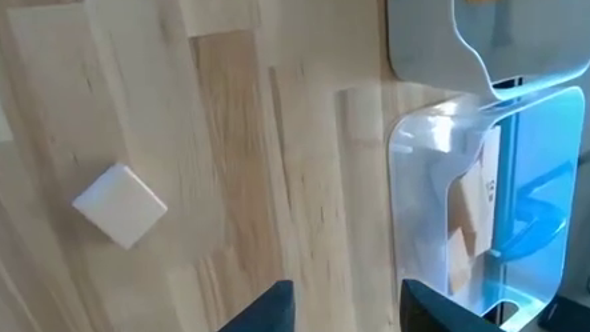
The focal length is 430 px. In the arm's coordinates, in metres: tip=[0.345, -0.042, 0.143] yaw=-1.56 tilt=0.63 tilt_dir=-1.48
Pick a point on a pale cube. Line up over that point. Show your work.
Pale cube: at (120, 204)
Spot straight below the gripper: (159, 185)
Error right in the image ≈ -0.023 m
Error up in the image ≈ -0.004 m
Image right, in the arm's axes = (cos(yaw), sin(yaw)) = (cos(-1.56), sin(-1.56)) = (0.011, -1.000)
Image up, in the arm's axes = (-sin(yaw), cos(yaw)) = (1.000, 0.011)
Move = error right × image right + error up × image up = -0.023 × (0.011, -1.000) + (-0.004) × (1.000, 0.011) = (-0.004, 0.023) m
Target = tip + move = (0.345, -0.042) + (-0.004, 0.023) = (0.341, -0.019) m
Length of the move = √((-0.004)² + 0.023²) = 0.023 m
Already lined up (within 0.02 m)? 0.023 ≥ 0.02, so no
